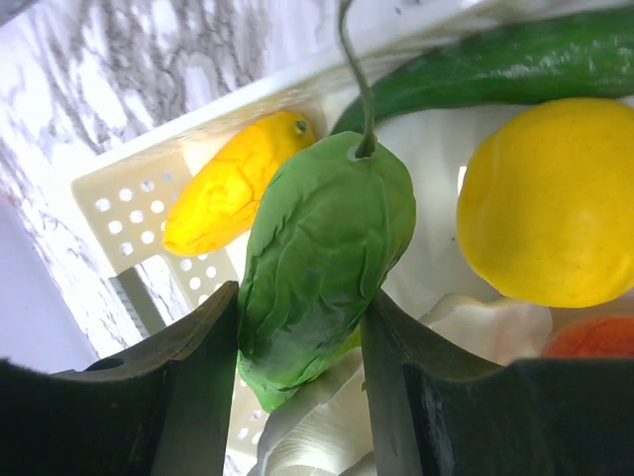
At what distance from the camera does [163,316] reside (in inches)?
10.08

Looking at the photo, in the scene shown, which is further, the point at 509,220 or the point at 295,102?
the point at 295,102

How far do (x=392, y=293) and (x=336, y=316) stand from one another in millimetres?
124

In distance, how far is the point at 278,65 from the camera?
0.210 m

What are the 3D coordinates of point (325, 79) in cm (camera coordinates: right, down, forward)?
(0.2, -5.5, 13.4)

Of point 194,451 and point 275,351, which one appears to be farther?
point 275,351

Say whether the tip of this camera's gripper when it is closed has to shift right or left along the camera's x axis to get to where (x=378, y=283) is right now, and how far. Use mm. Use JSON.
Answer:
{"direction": "right", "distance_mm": 24}

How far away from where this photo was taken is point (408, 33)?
9.8 centimetres

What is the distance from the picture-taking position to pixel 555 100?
13.4cm

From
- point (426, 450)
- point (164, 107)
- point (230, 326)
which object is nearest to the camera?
point (426, 450)

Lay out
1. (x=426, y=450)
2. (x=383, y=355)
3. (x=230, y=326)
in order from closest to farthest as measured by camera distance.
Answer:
(x=426, y=450) → (x=383, y=355) → (x=230, y=326)

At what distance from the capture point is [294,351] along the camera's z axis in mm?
123

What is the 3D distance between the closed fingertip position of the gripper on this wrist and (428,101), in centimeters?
8.9

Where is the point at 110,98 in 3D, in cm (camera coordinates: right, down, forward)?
(-15.9, -10.7, 29.3)

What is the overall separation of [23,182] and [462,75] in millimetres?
479

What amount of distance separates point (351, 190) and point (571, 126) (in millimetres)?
67

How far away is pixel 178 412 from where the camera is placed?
2.91 inches

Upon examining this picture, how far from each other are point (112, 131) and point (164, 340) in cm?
27.8

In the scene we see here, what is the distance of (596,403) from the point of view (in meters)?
0.031

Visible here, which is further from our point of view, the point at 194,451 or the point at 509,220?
the point at 509,220

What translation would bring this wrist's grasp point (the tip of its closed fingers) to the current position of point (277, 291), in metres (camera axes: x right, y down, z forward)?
(-0.006, -0.005, -0.037)

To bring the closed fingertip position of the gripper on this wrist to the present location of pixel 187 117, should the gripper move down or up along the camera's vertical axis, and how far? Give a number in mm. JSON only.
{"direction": "up", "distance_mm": 65}

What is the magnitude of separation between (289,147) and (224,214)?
52 millimetres

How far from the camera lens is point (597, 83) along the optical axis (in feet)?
0.410

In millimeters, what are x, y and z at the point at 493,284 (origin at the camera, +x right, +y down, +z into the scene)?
(64, 16, 143)

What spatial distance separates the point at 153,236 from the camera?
0.820ft

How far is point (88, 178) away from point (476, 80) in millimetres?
201
